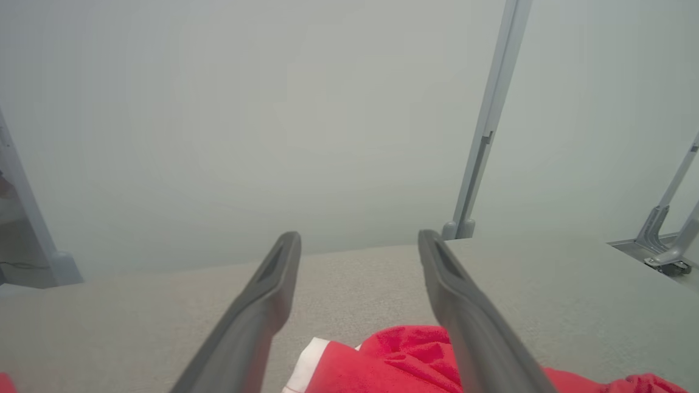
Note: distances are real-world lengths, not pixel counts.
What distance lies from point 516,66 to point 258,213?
0.725 meters

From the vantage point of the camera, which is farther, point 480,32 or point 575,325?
point 480,32

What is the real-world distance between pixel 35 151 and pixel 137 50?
0.274m

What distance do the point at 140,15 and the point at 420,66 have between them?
1.735ft

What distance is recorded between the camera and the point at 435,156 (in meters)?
0.776

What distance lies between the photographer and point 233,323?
7.1cm

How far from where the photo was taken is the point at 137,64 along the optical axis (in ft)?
1.789

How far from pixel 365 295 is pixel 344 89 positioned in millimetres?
452

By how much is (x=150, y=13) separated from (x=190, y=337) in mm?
530

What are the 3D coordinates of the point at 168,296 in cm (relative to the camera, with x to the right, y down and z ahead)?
(-22.1, 12.2, 36.4)

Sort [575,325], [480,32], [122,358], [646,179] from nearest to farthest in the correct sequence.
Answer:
1. [122,358]
2. [575,325]
3. [480,32]
4. [646,179]

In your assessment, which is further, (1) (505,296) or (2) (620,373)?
(1) (505,296)

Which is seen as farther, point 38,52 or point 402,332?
point 38,52

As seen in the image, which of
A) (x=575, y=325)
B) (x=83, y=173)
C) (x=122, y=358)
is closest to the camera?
(x=122, y=358)

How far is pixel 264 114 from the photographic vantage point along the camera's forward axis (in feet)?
2.077

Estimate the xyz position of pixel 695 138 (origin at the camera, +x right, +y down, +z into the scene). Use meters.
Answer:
(1.317, -0.230, 1.024)

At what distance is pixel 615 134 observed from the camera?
2.994ft

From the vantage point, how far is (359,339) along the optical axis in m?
0.307

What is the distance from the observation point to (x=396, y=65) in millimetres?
660

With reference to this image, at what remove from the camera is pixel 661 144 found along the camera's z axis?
98.9 cm

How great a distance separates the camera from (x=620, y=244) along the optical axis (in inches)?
46.56

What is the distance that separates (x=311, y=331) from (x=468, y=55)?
0.680 m

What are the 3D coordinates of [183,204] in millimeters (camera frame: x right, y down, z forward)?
(-361, 17, 665)
